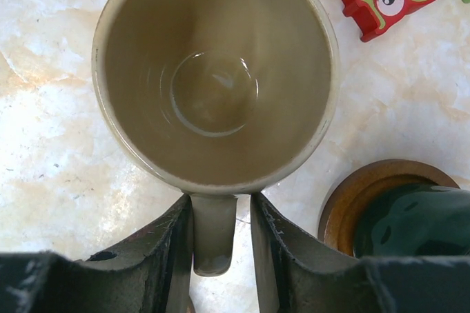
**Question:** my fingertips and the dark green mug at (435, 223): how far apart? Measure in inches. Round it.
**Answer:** 4 inches

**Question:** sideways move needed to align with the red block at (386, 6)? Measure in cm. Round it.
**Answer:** 10 centimetres right

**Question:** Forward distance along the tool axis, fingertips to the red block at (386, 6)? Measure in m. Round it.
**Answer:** 0.11 metres

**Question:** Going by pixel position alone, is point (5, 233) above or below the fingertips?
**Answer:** below

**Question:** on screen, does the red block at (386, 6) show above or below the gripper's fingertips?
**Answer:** above

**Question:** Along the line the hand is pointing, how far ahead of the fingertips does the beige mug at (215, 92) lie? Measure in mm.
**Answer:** 66 millimetres

